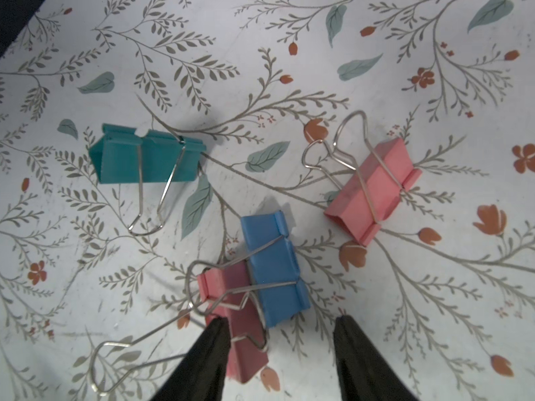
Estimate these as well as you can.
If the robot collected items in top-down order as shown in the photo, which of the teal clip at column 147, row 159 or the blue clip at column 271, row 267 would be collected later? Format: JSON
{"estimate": "the blue clip"}

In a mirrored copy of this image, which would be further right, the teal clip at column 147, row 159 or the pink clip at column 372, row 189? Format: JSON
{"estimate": "the teal clip"}

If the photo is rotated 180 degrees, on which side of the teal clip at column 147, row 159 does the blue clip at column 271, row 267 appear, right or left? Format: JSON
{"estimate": "left"}

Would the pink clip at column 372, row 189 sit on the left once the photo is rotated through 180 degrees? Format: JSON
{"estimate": "yes"}

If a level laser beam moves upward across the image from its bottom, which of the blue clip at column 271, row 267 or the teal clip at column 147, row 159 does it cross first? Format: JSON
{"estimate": "the blue clip"}

